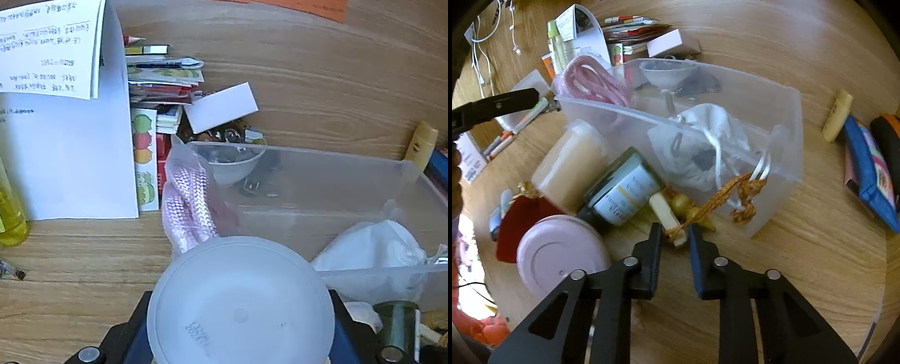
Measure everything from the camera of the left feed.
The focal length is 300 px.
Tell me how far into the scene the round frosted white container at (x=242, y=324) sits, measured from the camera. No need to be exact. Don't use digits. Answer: Nine centimetres.
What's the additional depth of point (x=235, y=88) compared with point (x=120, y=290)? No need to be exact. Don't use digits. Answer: Seven centimetres.
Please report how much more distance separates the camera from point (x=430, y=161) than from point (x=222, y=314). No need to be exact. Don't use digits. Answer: Thirty centimetres.
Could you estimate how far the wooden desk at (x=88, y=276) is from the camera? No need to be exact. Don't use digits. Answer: Twenty-three centimetres.
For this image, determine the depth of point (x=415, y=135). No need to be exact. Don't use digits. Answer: Thirty-nine centimetres.
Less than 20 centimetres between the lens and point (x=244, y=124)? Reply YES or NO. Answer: NO.
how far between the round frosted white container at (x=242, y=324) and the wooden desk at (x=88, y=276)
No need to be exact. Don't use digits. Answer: Nineteen centimetres.
